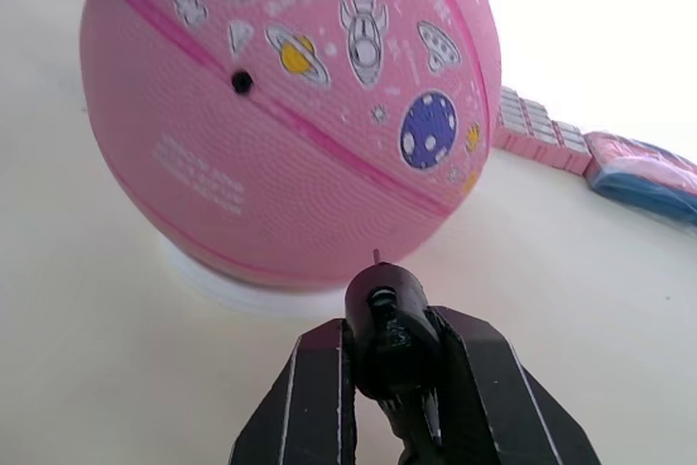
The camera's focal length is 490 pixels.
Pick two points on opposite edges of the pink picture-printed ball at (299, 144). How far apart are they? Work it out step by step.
Actual size ≈ 14.3 cm
Edge pixels: (99, 144), (489, 144)
Size in pixels = 489 - 99 = 390 px
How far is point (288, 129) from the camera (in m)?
0.148
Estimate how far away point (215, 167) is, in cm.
15.3
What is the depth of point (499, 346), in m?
0.077
